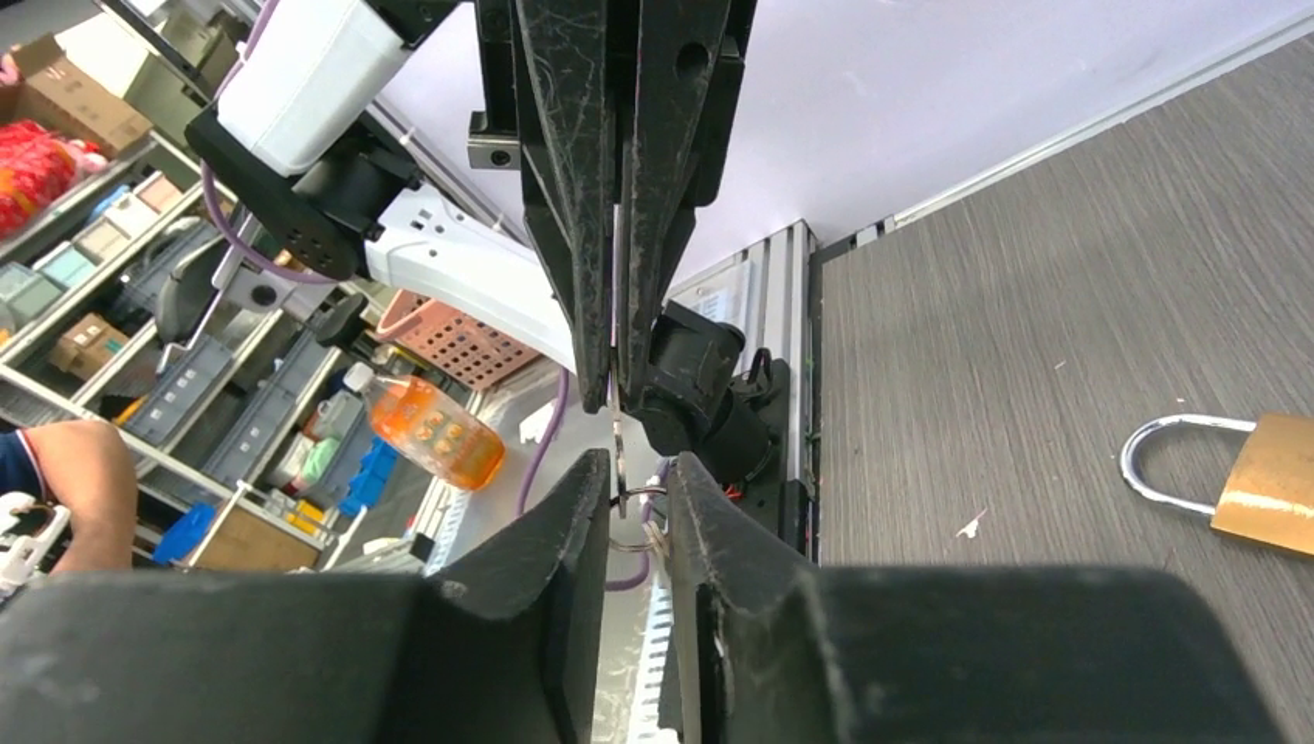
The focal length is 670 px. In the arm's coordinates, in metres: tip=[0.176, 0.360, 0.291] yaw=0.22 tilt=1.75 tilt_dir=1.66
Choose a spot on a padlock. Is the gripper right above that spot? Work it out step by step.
Padlock: at (1262, 512)
Going straight down, the gripper lands: below the image
Gap right in the image ≈ 0.148 m
Gap up in the image ≈ 0.087 m
Image right, in the arm's axes = (cos(yaw), sin(yaw)) = (cos(0.22), sin(0.22)) = (0.976, 0.218)
Image up, in the arm's axes = (-sin(yaw), cos(yaw)) = (-0.218, 0.976)
Move = gap right × image right + gap up × image up = 0.148 × (0.976, 0.218) + 0.087 × (-0.218, 0.976) = (0.125, 0.117) m
Goal = tip + move = (0.176, 0.360) + (0.125, 0.117) = (0.301, 0.477) m
Distance to move = √(0.125² + 0.117²) = 0.171 m
Lined up (within 0.02 m)? 0.171 ≥ 0.02, so no
